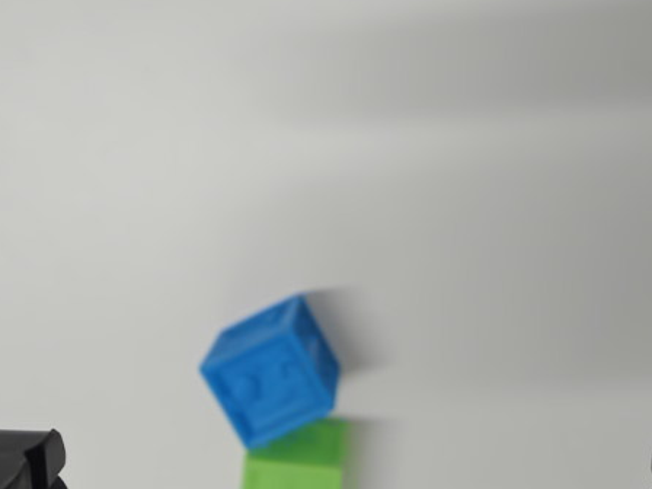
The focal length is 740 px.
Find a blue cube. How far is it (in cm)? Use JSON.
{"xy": [269, 367], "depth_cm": 38.2}
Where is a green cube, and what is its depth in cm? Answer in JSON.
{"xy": [293, 476], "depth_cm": 39.5}
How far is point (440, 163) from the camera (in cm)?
40.4
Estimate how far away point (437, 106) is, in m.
0.40
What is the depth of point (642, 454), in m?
0.45
